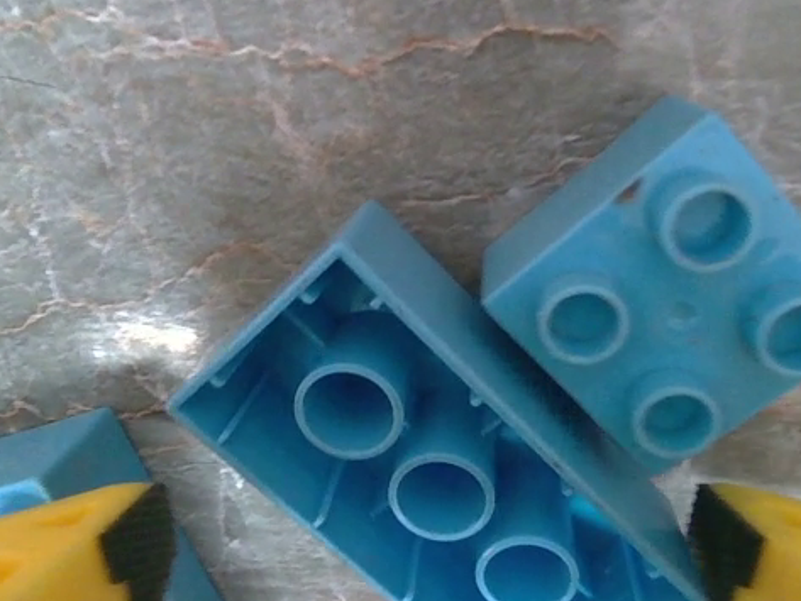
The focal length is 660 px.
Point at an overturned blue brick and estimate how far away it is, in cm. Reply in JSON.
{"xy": [437, 483], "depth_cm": 8.5}
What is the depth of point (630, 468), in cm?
9.0
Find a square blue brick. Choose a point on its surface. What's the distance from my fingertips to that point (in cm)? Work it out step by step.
Where the fingertips would meet: pixel (429, 514), depth ≈ 9.3 cm
Square blue brick: pixel (683, 305), depth ≈ 7.2 cm
Ahead = object depth − fingertip depth = 7.2 − 9.3 = -2.1 cm
Right of the fingertips ≈ 2.8 cm
Down from the fingertips ≈ -3.1 cm
Straight-line distance = √(ahead² + right² + down²) = √((-2.1)² + 2.8² + (-3.1)²) = 4.7 cm
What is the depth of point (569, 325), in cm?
7.5
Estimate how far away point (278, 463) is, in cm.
8.3
